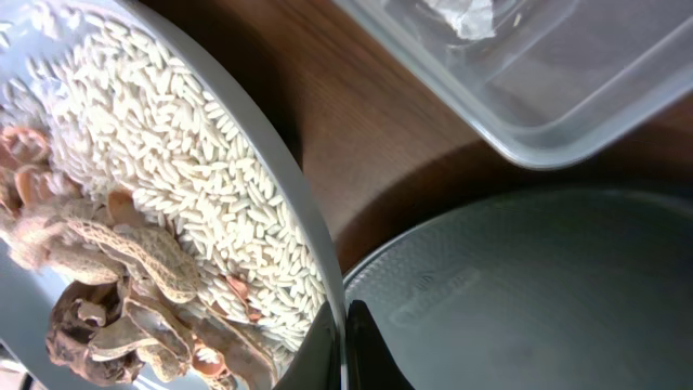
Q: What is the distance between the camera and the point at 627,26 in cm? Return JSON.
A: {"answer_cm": 17.2}
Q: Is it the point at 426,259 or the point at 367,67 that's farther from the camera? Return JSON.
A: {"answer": "point at 426,259"}
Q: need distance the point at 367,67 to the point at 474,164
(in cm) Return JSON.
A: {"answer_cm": 8.7}
